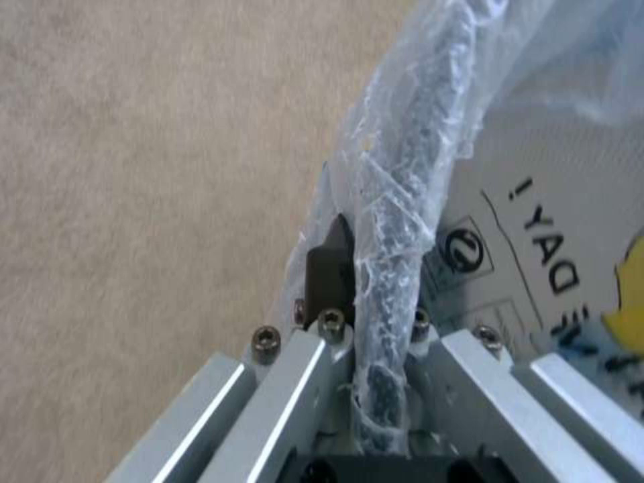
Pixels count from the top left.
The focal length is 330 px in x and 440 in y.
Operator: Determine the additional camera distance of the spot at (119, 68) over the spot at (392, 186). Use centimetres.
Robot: Approximately 36.2 centimetres.
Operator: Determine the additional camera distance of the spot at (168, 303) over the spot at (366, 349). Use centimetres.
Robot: Approximately 32.0 centimetres.
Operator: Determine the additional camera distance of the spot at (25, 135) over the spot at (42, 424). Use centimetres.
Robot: Approximately 5.6 centimetres.
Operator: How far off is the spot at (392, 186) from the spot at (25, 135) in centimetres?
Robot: Approximately 52.5 centimetres.
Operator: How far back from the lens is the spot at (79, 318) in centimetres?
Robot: Approximately 39.6 centimetres.
